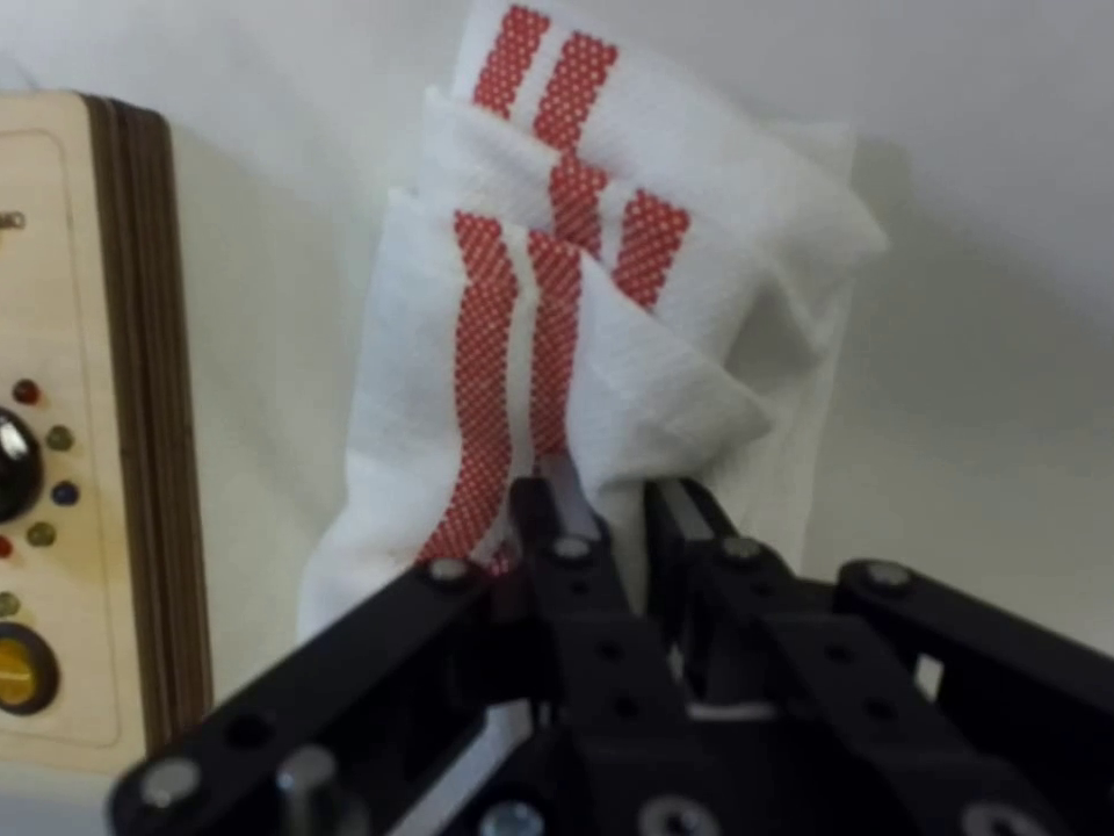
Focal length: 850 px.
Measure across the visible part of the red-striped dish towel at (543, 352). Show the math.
Real span ≈ 9.2 cm
Edges: (367, 303), (817, 430)
Apparent span = sqrt((817 - 367)^2 + (430 - 303)^2) = 468 px
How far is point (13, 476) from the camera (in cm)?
18.5
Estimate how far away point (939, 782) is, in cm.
7.7
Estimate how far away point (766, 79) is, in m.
0.165
